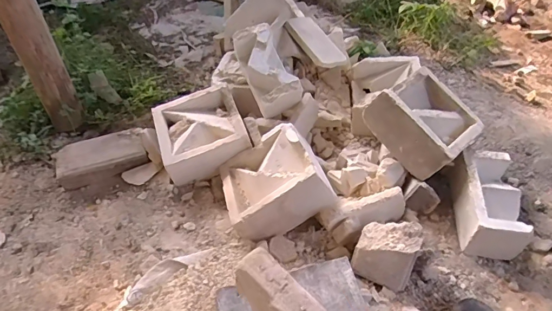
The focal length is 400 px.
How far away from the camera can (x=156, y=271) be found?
766 millimetres

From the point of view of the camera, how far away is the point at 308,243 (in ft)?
2.692

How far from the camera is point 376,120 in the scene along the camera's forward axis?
874 millimetres

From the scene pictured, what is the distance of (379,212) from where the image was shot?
2.651 ft

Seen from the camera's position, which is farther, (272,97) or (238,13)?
(238,13)

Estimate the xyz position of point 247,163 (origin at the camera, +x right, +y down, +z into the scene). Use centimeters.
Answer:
(-6.5, 1.9, 91.3)

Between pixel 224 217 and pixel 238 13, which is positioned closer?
pixel 224 217

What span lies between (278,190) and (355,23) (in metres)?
0.838

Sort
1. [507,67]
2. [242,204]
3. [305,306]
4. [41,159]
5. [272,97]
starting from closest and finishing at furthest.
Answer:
1. [305,306]
2. [242,204]
3. [272,97]
4. [41,159]
5. [507,67]

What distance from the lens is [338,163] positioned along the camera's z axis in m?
0.933

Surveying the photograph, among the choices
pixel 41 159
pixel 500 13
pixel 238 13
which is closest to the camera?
pixel 41 159

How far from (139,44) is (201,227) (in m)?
0.852

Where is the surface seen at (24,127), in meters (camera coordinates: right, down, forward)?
(-0.703, -0.079, 1.122)

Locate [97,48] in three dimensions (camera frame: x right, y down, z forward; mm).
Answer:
(-507, -304, 1141)

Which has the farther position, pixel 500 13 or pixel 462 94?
pixel 500 13

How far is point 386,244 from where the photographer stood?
2.395 ft

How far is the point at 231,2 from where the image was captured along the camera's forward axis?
1.260 meters

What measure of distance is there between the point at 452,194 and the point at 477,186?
9.2 centimetres

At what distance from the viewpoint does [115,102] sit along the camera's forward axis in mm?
1138

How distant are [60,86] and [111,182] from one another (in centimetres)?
29.0

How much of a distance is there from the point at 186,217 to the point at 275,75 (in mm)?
382

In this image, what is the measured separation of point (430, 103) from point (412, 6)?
574 mm

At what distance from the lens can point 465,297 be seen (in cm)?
73.6
